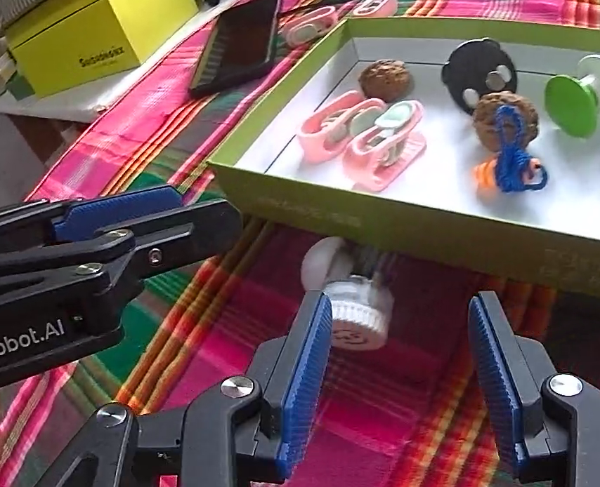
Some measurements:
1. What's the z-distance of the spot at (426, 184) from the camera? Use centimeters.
19.3 cm
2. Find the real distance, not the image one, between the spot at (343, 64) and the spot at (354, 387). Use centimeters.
20.6 cm
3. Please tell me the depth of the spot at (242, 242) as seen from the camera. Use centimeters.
21.6 cm
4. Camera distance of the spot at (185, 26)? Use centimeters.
49.4 cm
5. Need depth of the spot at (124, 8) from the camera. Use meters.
0.411 m
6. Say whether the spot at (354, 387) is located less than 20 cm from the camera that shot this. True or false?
true
